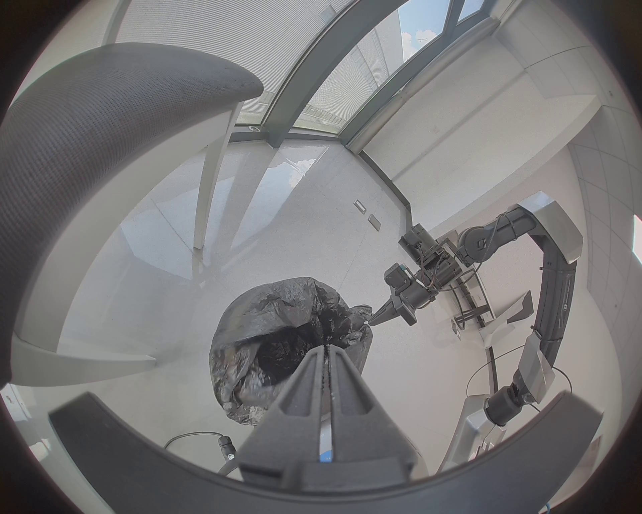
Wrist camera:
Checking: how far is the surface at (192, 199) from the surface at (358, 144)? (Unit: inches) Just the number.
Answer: 82.2
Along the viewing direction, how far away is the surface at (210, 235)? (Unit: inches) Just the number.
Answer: 18.8
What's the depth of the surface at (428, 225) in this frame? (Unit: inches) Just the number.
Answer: 57.1
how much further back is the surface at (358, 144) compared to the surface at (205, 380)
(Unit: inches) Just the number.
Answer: 63.3
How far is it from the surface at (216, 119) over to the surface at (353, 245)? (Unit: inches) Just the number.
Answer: 33.4
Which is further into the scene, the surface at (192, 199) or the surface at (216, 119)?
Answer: surface at (192, 199)
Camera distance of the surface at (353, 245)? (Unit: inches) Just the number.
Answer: 37.0
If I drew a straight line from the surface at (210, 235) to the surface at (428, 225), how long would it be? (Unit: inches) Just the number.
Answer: 65.9
